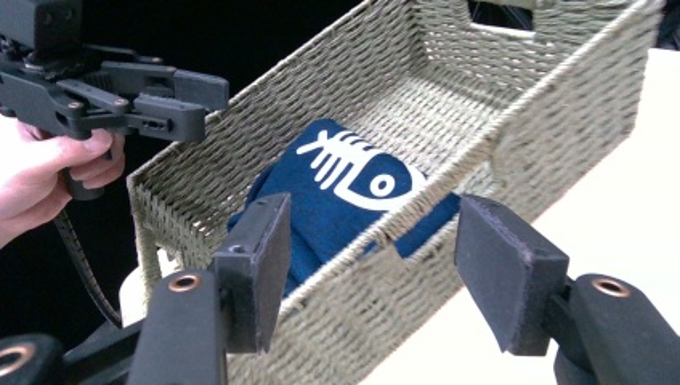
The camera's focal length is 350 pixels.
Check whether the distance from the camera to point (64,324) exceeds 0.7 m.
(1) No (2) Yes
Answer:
2
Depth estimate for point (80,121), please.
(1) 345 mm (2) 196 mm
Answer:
2
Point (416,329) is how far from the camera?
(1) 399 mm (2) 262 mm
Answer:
2
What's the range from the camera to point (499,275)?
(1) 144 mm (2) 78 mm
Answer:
2
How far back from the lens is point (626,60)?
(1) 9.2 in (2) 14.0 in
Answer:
1
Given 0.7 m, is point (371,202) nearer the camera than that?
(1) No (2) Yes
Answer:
2
